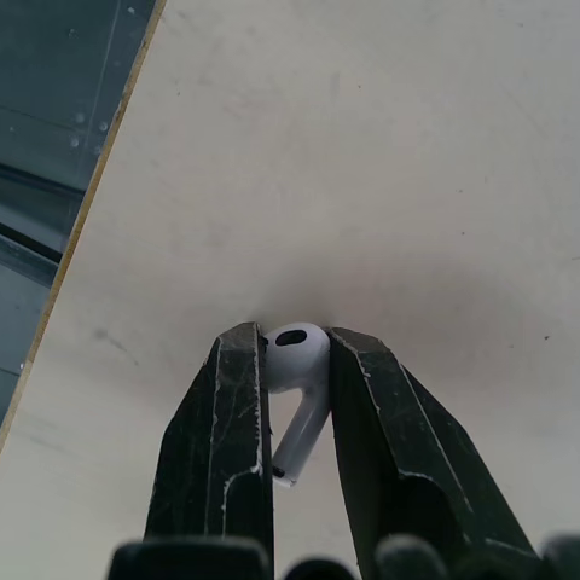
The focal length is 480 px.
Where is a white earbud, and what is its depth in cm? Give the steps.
Pixel: (299, 347)
Edges: (297, 323), (297, 480)
Size in the image = 480 - 323 = 157 px
Real size ≈ 3.2 cm
Depth = focal length * real size / size in the image = 480 * 3.2 / 157 = 9.8 cm
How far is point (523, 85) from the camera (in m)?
0.088
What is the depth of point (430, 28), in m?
0.088
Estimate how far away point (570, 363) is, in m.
0.098
